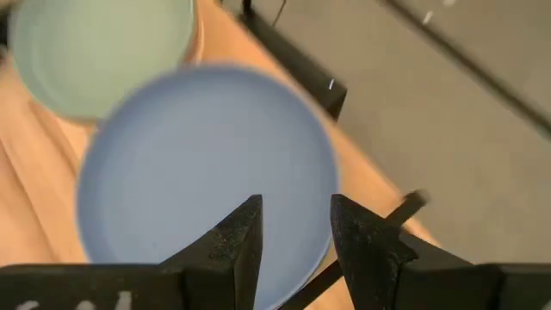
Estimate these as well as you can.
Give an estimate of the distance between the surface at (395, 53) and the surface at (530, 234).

39.3 inches.

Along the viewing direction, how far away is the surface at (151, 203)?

9.1 inches.

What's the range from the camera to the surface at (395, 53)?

56.1 inches.

